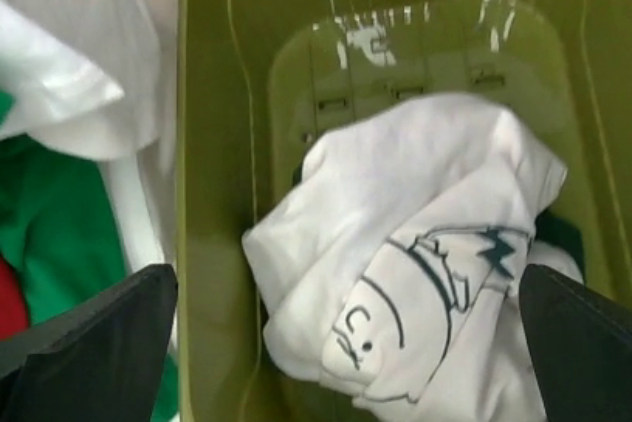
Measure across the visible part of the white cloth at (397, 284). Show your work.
Physical size ≈ 18.4 cm
Edge pixels: (387, 420), (413, 99)
Size in the image = √((413 − 387)² + (420 − 99)²) = 322 px
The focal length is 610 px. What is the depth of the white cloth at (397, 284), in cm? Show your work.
Distance = focal length × physical size / size in the image = 610 × 18.4 / 322 = 34.9 cm
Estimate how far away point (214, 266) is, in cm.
35.7
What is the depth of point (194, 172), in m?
0.350
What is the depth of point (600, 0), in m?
0.397
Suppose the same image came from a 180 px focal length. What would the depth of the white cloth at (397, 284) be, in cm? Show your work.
Distance = focal length × physical size / size in the image = 180 × 18.4 / 322 = 10.3 cm
